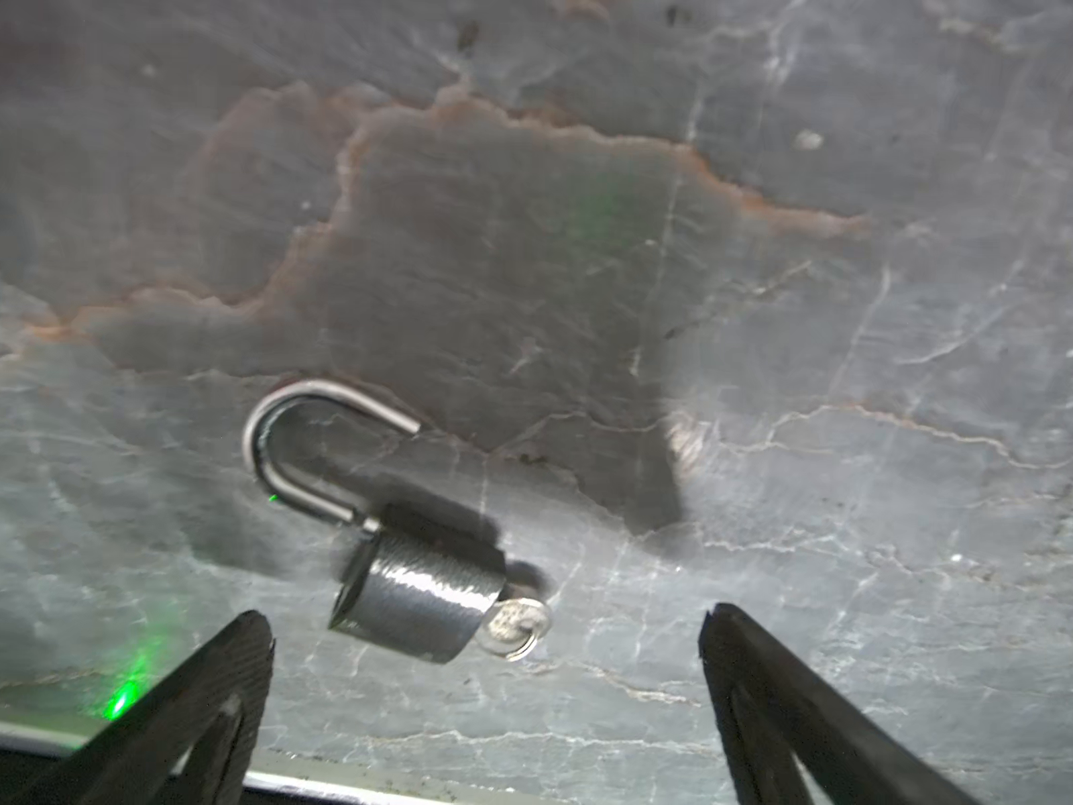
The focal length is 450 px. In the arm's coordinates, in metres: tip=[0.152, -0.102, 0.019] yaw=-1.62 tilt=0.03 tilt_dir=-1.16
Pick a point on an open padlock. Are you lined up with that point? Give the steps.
Open padlock: pixel (423, 605)
Going straight down, the gripper lands at: (483, 625)
Gap right in the image ≈ -0.012 m
Gap up in the image ≈ 0.006 m
Image right, in the arm's axes = (cos(yaw), sin(yaw)) = (cos(-1.62), sin(-1.62)) = (-0.049, -0.999)
Image up, in the arm's axes = (-sin(yaw), cos(yaw)) = (0.999, -0.049)
Move = gap right × image right + gap up × image up = -0.012 × (-0.049, -0.999) + 0.006 × (0.999, -0.049) = (0.007, 0.012) m
New position = tip + move = (0.152, -0.102) + (0.007, 0.012) = (0.159, -0.090) m
Length of the move = √(0.007² + 0.012²) = 0.014 m
Lined up (within 0.02 m)? 0.014 < 0.02, so yes
